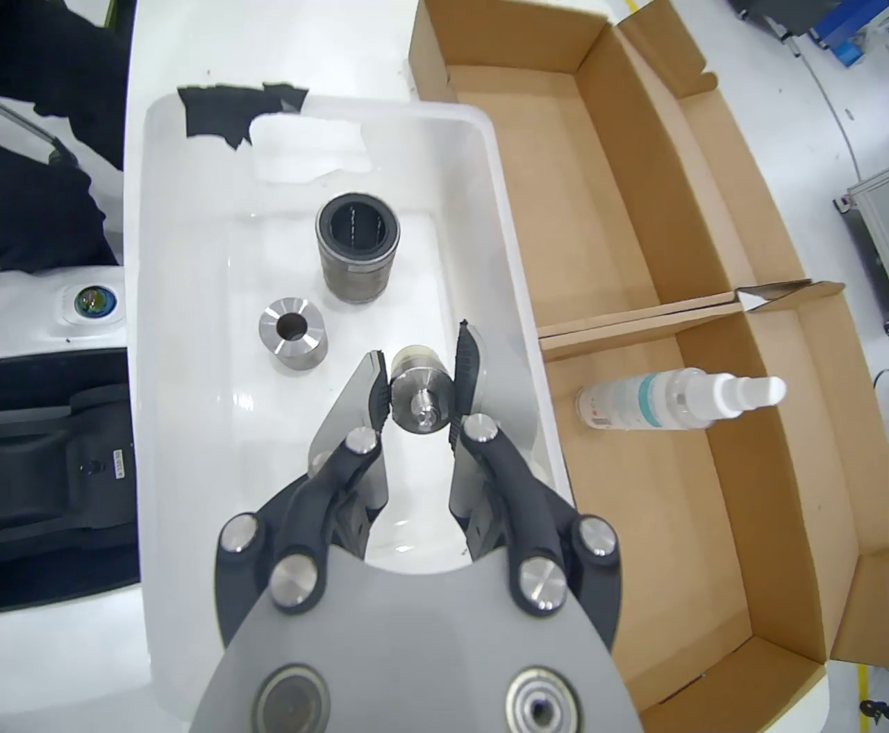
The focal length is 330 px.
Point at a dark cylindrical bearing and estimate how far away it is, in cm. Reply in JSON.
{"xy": [356, 228], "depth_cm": 22.0}
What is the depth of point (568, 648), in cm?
4.8
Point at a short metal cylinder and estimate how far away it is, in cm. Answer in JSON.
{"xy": [292, 324], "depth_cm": 20.7}
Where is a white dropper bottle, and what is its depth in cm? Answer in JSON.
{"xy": [680, 398], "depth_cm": 19.6}
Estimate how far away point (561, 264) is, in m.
0.312
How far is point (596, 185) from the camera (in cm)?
34.4
